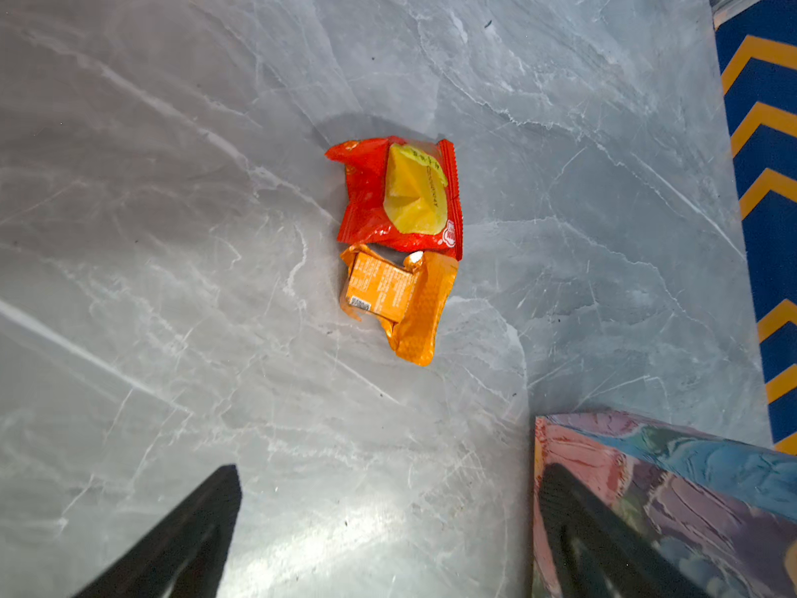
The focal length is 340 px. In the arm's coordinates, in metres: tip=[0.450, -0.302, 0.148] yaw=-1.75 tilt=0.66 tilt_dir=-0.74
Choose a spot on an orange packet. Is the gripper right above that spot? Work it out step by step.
Orange packet: at (401, 295)
Where the gripper would land: (310, 395)
Gap right in the picture ≈ 0.054 m
Gap up in the picture ≈ 0.060 m
Picture right, in the arm's axes = (cos(yaw), sin(yaw)) = (cos(-1.75), sin(-1.75)) = (-0.178, -0.984)
Picture up, in the arm's axes = (-sin(yaw), cos(yaw)) = (0.984, -0.178)
Move = gap right · picture right + gap up · picture up = 0.054 · (-0.178, -0.984) + 0.060 · (0.984, -0.178) = (0.049, -0.064) m
Target = tip + move = (0.450, -0.302) + (0.049, -0.064) = (0.499, -0.366) m
Length of the move = √(0.049² + (-0.064)²) = 0.081 m
Lined up (within 0.02 m)? 0.081 ≥ 0.02, so no
